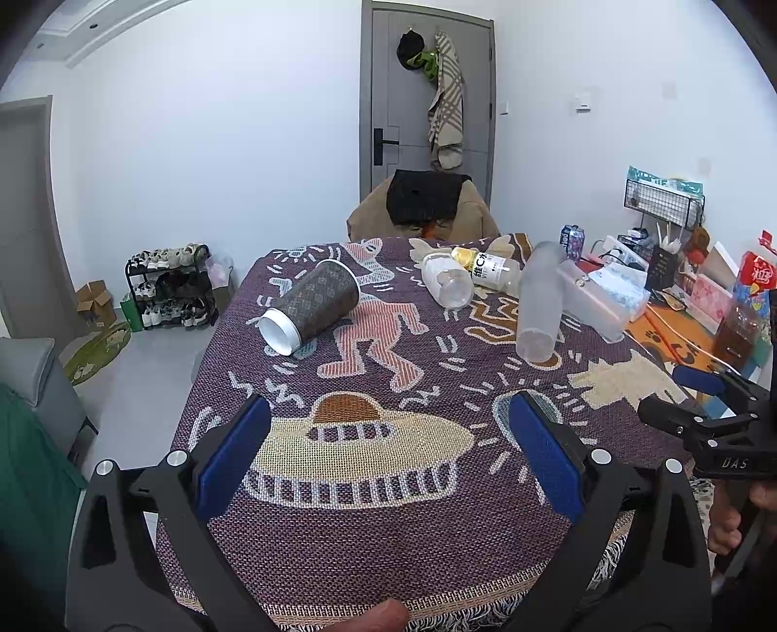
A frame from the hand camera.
Please compare the chair and the dark patterned paper cup and say which is nearer to the camera.
dark patterned paper cup
I need the width of the dark patterned paper cup. Measure in centimetres. Digits only.
7.3
Looking at this picture, how long is the dark patterned paper cup (centimetres)? Digits only.
15.3
